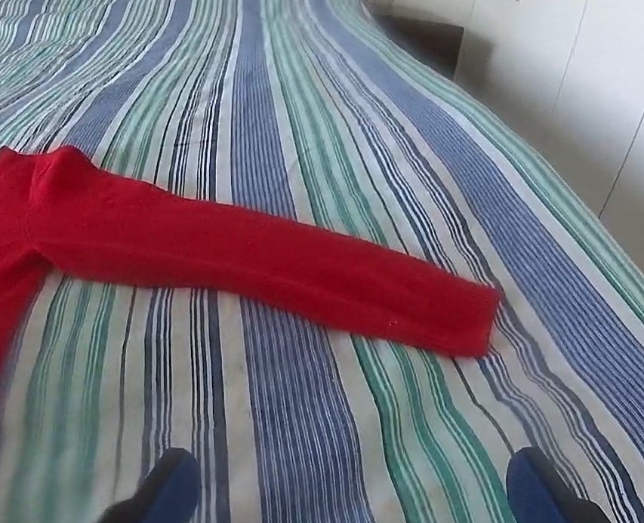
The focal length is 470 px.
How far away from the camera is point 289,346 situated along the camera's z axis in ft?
0.92

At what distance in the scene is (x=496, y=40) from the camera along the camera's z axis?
1.78 m

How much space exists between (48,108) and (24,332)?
0.47 metres

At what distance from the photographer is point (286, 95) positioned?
0.60m

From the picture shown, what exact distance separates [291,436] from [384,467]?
0.05m

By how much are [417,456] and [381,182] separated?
27.6 centimetres

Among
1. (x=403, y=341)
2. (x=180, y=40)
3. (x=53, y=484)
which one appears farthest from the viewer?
(x=180, y=40)

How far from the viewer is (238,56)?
2.637ft

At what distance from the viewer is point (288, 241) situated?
0.34m

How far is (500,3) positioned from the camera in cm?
171.3

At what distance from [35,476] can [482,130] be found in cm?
51.8

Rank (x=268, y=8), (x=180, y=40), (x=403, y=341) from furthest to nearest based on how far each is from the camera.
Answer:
1. (x=268, y=8)
2. (x=180, y=40)
3. (x=403, y=341)

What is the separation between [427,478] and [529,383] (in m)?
0.09

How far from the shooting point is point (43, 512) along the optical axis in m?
0.18

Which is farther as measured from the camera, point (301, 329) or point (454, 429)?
point (301, 329)

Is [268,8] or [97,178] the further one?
[268,8]

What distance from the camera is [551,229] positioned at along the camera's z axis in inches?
14.10

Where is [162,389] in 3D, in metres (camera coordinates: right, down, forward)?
(-0.092, 0.070, 0.248)

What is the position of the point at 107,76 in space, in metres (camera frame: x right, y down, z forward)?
(-0.380, -0.341, 0.727)

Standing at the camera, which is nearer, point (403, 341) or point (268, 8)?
point (403, 341)

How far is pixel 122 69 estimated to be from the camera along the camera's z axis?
766 mm

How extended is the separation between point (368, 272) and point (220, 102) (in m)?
0.38

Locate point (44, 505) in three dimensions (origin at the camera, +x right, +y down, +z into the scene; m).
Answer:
(-0.144, 0.116, 0.182)
